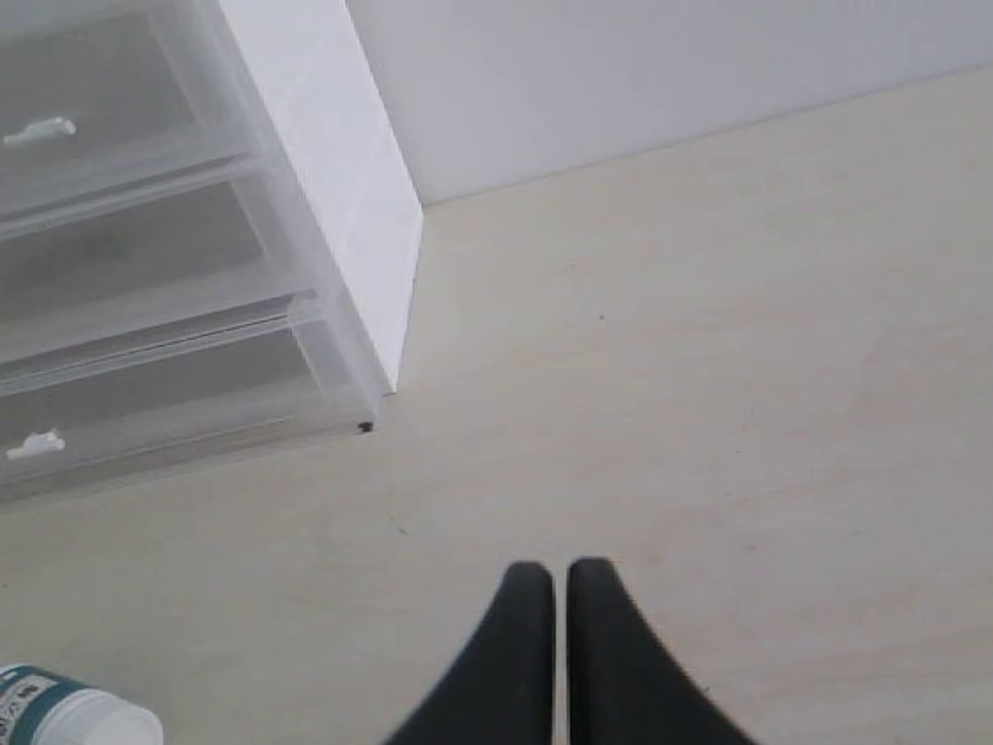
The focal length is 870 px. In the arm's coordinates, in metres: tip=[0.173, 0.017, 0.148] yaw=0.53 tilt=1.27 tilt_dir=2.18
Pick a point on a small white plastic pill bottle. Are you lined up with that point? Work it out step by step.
Small white plastic pill bottle: at (80, 744)
Going straight down, the gripper lands: below the image
Gap right in the image ≈ -0.197 m
Gap up in the image ≈ 0.085 m
Image right, in the arm's axes = (cos(yaw), sin(yaw)) = (cos(0.53), sin(0.53)) = (0.863, 0.506)
Image up, in the arm's axes = (-sin(yaw), cos(yaw)) = (-0.506, 0.863)
Move = gap right × image right + gap up × image up = -0.197 × (0.863, 0.506) + 0.085 × (-0.506, 0.863) = (-0.213, -0.026) m
Target = tip + move = (0.173, 0.017) + (-0.213, -0.026) = (-0.040, -0.009) m
Length of the move = √((-0.213)² + (-0.026)²) = 0.215 m
Lined up (within 0.02 m)? 0.215 ≥ 0.02, so no
